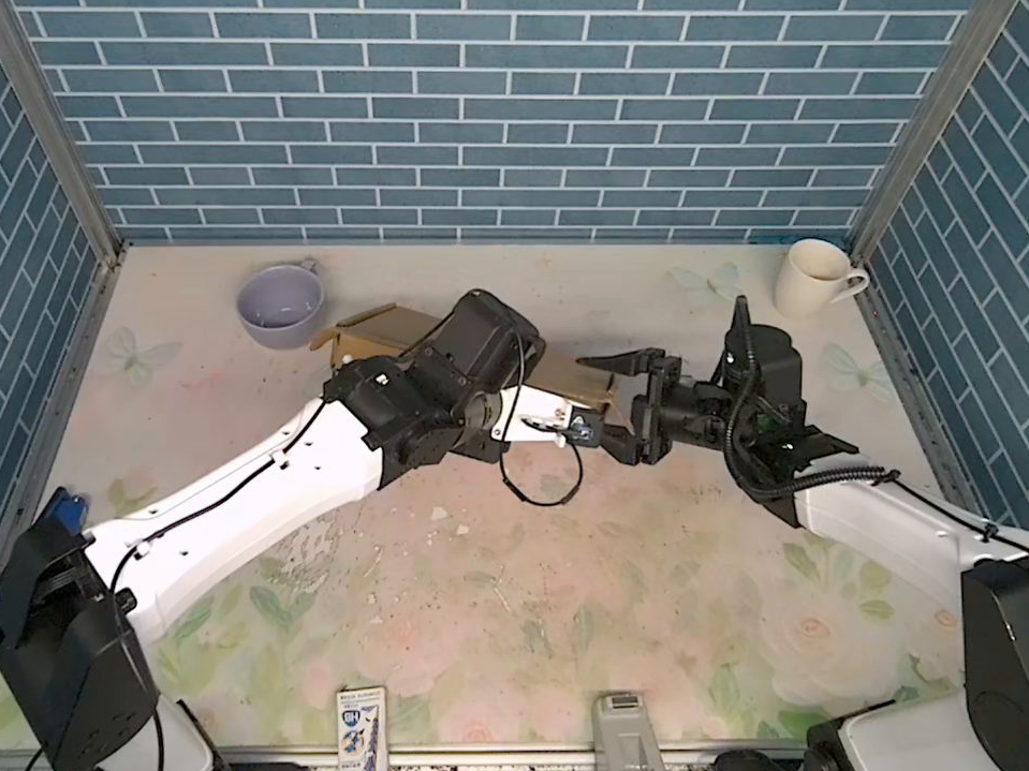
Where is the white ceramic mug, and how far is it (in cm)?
(813, 275), 109.2 cm
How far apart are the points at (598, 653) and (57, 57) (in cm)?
98.3
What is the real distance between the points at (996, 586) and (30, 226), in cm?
111.4
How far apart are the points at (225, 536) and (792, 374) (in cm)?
48.8
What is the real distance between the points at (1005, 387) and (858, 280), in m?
0.221
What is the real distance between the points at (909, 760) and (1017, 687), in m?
0.187
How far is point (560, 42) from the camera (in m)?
1.014
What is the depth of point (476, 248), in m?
1.259
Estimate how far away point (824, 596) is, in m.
0.896
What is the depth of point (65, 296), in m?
1.168
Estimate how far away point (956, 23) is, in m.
1.000
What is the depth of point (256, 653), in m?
0.851
